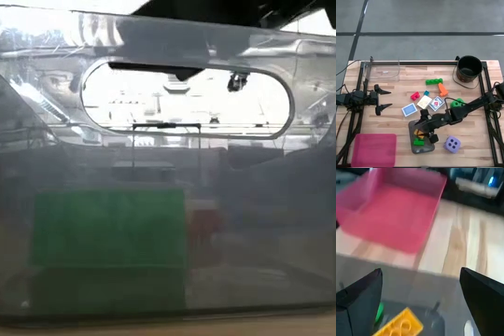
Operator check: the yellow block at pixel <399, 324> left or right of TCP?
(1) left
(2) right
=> 1
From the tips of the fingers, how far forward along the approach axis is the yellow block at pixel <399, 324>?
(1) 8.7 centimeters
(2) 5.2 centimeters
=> 2
